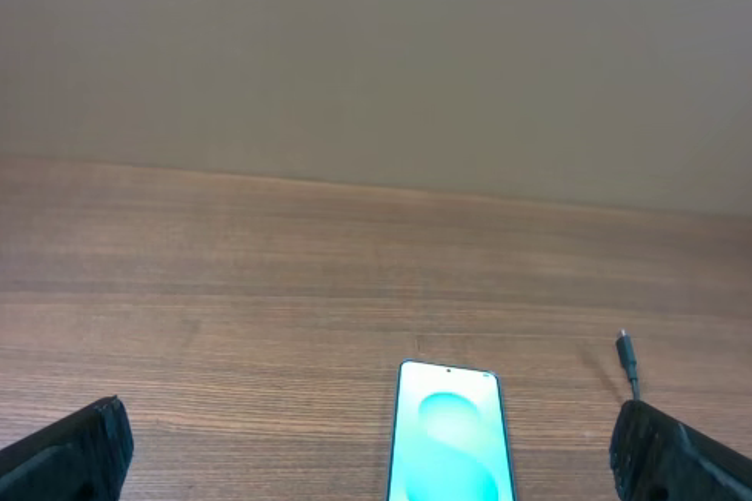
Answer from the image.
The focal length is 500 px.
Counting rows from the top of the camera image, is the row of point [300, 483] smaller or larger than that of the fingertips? larger
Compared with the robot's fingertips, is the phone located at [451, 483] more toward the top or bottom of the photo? bottom
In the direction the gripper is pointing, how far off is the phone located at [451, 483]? approx. 11.6 cm
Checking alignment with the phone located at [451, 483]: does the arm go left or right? right
